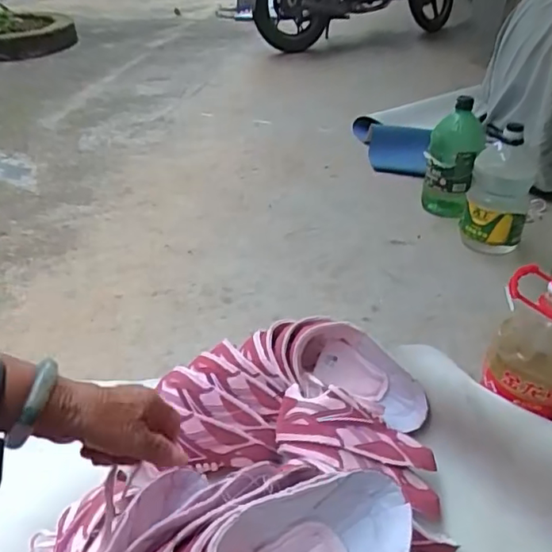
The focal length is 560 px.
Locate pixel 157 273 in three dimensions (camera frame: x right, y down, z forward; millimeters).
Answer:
(-305, -7, 1441)

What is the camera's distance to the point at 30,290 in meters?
1.43

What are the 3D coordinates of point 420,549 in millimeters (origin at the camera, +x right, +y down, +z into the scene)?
(195, 369, 755)

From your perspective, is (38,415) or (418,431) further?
(418,431)

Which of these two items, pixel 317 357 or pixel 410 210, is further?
pixel 410 210

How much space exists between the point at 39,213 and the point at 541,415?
1497 millimetres

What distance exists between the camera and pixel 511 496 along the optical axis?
0.81 metres

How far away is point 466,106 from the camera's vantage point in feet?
5.09

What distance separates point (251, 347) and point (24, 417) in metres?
0.65

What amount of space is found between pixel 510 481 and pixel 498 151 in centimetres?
91.3

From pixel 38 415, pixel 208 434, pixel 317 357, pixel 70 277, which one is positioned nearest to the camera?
pixel 38 415

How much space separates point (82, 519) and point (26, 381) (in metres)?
0.42

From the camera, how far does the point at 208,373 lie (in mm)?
948

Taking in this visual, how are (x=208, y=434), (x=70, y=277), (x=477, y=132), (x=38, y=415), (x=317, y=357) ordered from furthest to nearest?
(x=477, y=132), (x=70, y=277), (x=317, y=357), (x=208, y=434), (x=38, y=415)

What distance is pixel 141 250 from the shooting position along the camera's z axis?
162.3 centimetres

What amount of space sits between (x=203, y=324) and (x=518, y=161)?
89.4cm

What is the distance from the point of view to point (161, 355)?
3.814ft

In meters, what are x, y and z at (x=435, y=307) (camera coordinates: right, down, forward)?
(0.383, 0.076, 1.348)

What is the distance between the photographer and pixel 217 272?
1.51 metres

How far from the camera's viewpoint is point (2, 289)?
4.566ft

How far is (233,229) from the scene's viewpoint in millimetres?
1656

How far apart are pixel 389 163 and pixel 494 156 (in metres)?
0.73

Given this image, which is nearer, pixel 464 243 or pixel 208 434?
pixel 208 434
